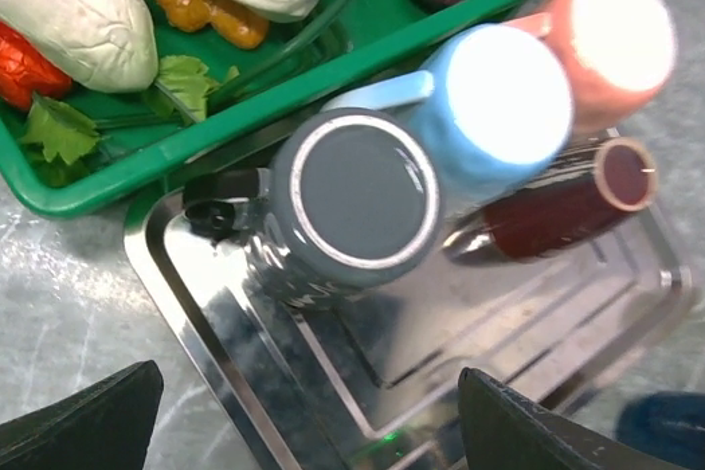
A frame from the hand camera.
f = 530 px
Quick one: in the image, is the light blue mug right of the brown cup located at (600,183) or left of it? Left.
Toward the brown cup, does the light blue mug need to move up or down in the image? Down.
